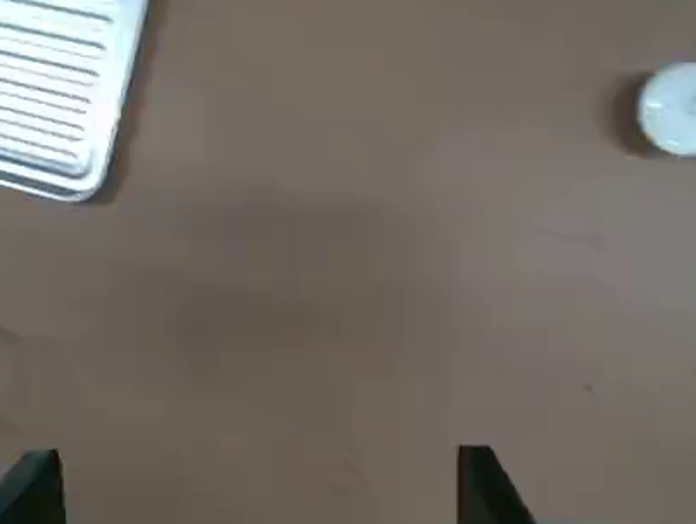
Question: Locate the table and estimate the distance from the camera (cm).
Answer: (318, 301), 45.5 centimeters

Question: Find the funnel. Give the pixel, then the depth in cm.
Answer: There isn't a funnel in this view.

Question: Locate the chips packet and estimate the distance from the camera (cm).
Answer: I can't see the chips packet here.

